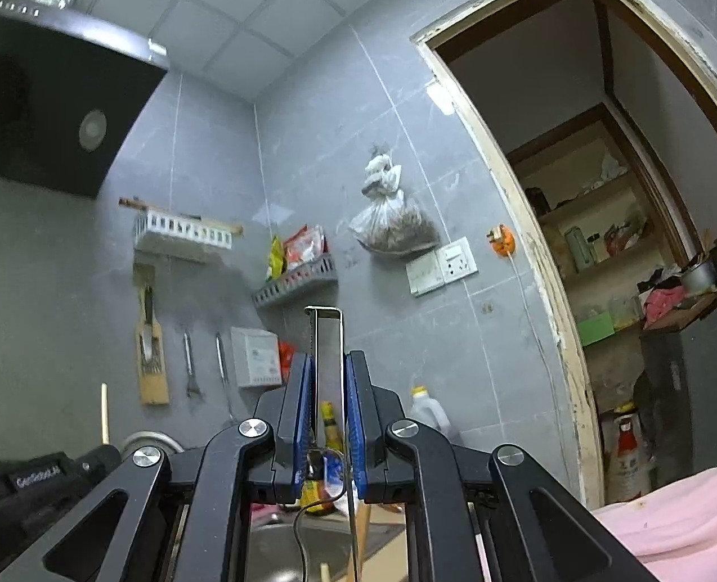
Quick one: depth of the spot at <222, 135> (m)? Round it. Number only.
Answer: 1.16
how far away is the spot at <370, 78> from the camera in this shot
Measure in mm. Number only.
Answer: 992
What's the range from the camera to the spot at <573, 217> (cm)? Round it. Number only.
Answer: 174
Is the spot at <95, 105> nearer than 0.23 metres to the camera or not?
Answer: no
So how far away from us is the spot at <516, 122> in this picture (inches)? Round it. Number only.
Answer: 72
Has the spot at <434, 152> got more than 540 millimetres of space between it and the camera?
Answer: yes
